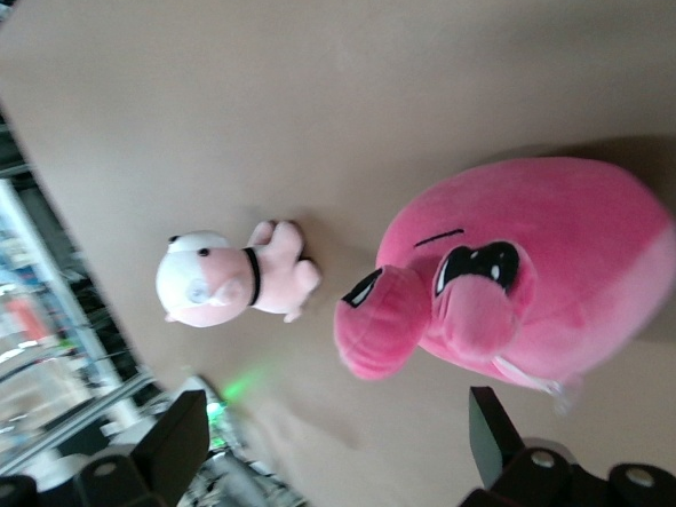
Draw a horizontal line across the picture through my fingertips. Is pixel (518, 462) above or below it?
below
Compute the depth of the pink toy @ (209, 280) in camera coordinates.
roughly 48.0 centimeters
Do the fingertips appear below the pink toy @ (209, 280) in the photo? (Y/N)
Y
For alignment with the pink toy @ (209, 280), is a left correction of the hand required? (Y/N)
Y
